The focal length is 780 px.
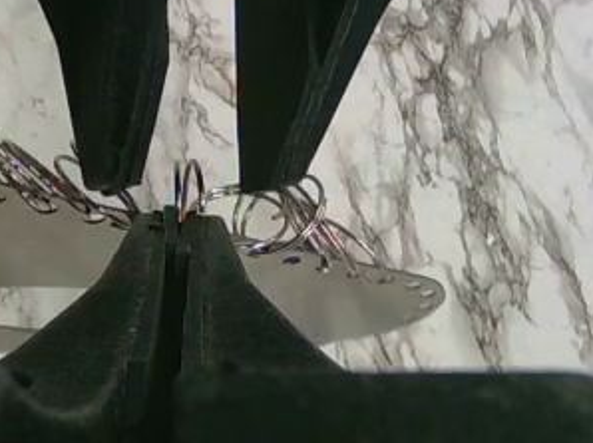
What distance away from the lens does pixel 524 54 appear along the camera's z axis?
0.58 m

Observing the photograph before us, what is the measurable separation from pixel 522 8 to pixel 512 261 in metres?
0.21

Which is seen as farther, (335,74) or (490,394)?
(335,74)

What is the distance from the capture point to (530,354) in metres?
0.49

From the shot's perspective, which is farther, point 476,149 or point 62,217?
point 476,149

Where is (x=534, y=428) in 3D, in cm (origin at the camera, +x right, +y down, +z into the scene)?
(0.9, 0.8, 3.3)

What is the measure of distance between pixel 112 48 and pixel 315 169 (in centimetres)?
32.7

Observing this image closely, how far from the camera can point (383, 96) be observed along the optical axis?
0.49 meters

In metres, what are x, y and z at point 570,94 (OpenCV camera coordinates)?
(0.204, -0.096, 0.598)

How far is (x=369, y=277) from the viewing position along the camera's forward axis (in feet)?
0.64

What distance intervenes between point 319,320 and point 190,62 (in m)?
0.25

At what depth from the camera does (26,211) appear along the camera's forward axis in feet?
0.51

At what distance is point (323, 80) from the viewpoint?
0.14 meters

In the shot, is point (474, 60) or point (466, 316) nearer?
point (466, 316)

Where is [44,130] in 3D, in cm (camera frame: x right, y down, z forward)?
(-11.9, -4.3, 35.8)

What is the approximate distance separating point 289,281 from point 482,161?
1.187 ft

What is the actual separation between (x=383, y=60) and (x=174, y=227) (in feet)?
1.27

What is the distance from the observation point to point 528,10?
0.60 meters

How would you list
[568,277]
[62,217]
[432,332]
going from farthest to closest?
1. [568,277]
2. [432,332]
3. [62,217]

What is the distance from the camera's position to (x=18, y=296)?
13.01 inches

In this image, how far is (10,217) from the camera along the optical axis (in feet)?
0.52

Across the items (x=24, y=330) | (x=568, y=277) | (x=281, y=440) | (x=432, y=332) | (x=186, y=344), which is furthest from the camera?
(x=568, y=277)

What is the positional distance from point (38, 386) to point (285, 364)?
0.02m
